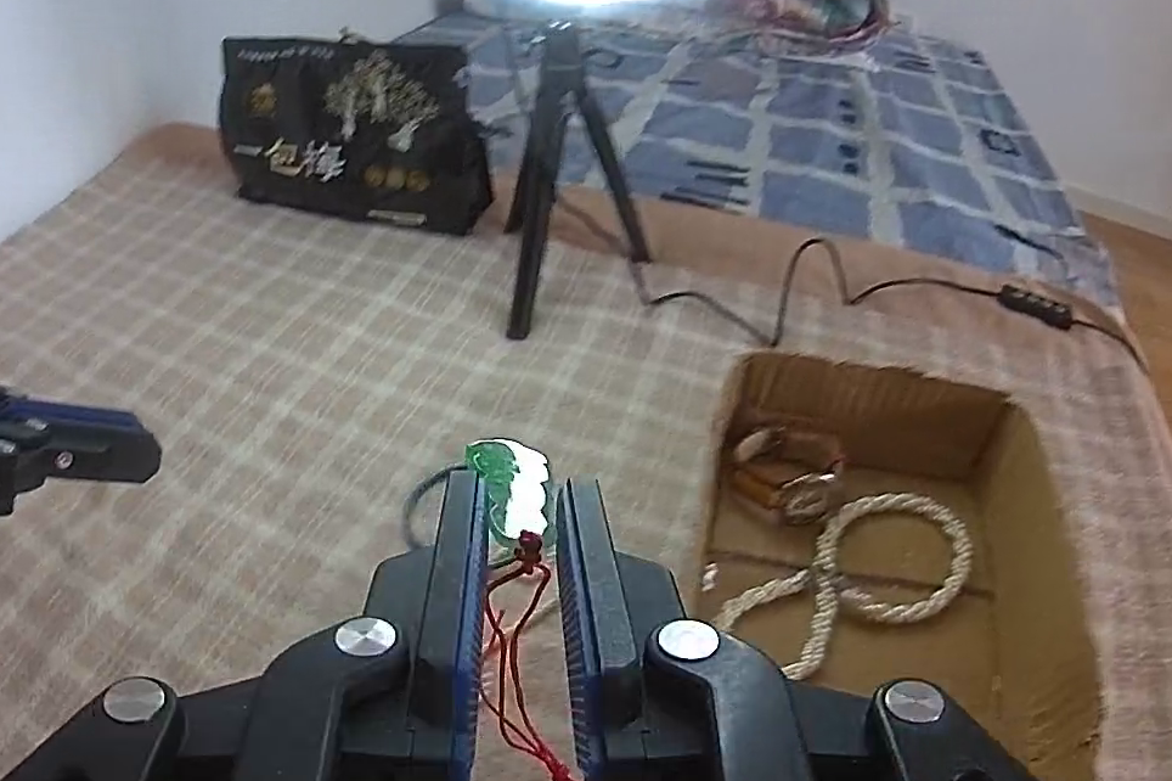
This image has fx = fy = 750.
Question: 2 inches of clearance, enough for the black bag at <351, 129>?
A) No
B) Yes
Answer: A)

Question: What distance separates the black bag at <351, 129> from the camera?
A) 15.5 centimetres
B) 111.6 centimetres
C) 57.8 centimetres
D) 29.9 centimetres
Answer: C)

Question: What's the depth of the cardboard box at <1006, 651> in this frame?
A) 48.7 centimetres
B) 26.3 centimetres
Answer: B)

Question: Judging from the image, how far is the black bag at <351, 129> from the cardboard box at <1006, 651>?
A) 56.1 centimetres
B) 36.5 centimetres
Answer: A)

